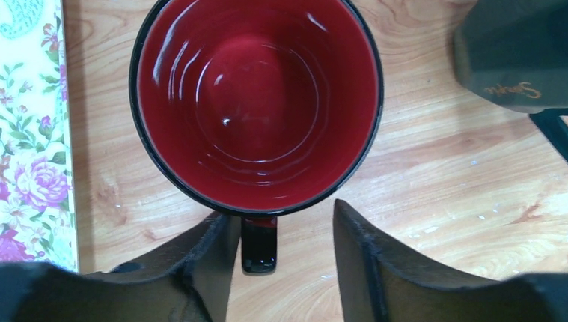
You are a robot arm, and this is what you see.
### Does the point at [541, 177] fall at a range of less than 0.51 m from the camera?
Yes

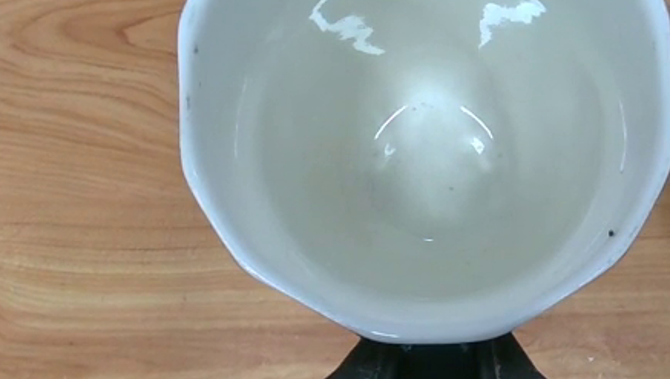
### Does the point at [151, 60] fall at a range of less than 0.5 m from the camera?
Yes

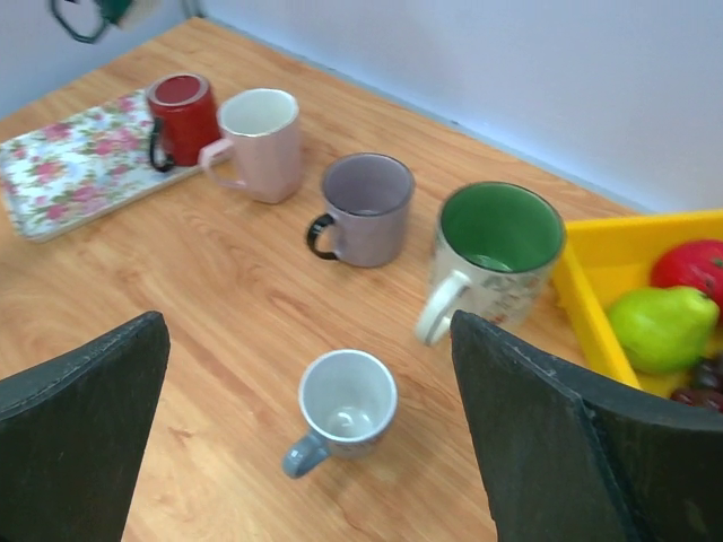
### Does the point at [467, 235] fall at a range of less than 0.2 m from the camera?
No

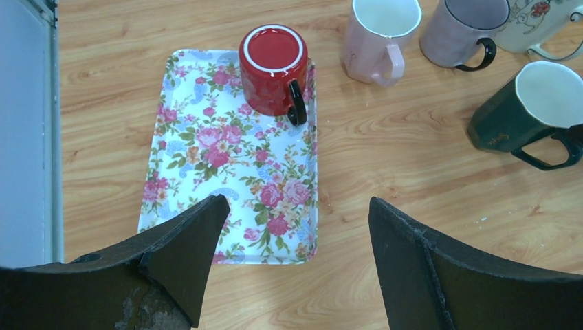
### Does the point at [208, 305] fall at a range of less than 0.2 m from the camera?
No

